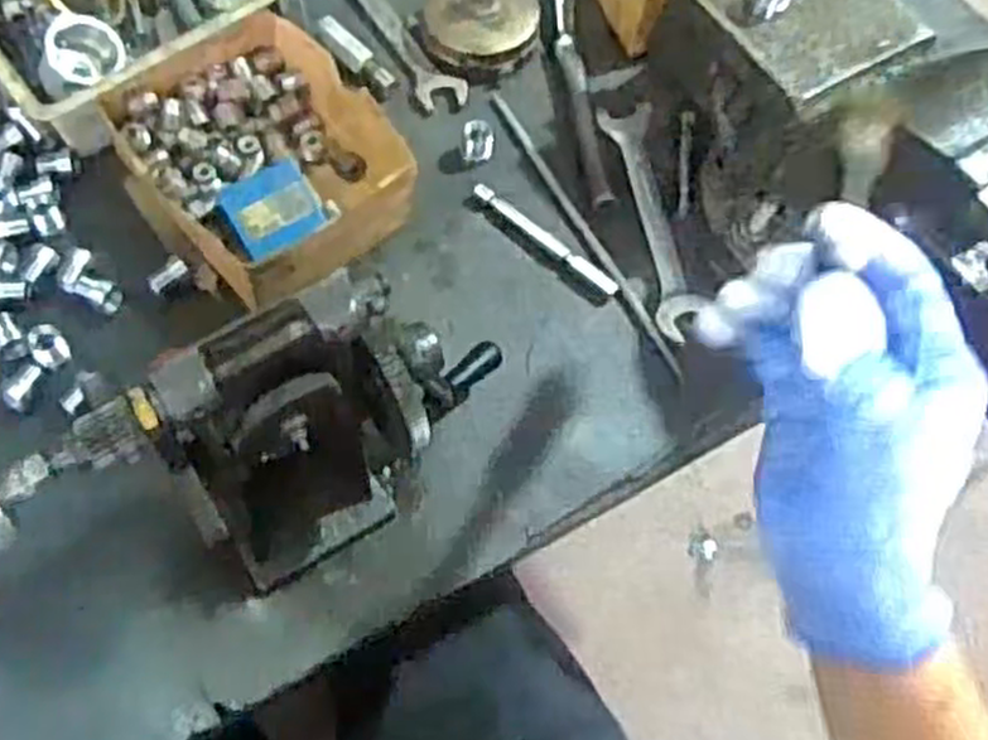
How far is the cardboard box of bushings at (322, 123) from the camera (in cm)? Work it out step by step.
Edges: (189, 49), (327, 277)
Actual size ≈ 16.2 cm
Size in the image = sqrt((327 - 189)^2 + (277 - 49)^2) = 267 px
Focal length ≈ 1000 px
Depth = focal length * actual size / size in the image = 1000 * 16.2 / 267 = 60.7 cm
